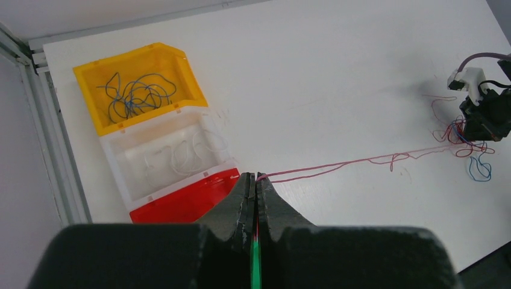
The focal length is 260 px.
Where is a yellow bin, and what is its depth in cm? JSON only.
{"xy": [139, 83], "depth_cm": 49.0}
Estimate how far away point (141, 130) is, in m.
0.41
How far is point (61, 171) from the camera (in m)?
0.47
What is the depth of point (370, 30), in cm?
63.1
